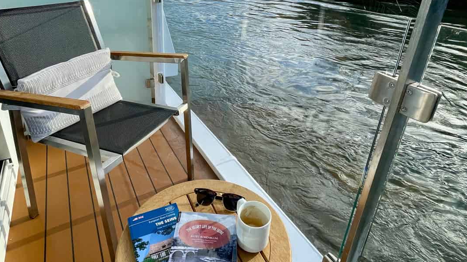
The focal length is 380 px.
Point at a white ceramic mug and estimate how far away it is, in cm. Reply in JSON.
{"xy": [252, 232], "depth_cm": 71.2}
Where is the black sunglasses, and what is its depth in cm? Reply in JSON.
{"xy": [213, 195], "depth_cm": 86.0}
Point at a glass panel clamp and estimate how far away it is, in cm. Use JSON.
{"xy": [411, 99], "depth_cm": 67.3}
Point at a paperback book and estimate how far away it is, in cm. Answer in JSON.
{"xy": [153, 249], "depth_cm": 71.9}
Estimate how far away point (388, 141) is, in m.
0.729
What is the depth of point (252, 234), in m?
0.714
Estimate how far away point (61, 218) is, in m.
1.247
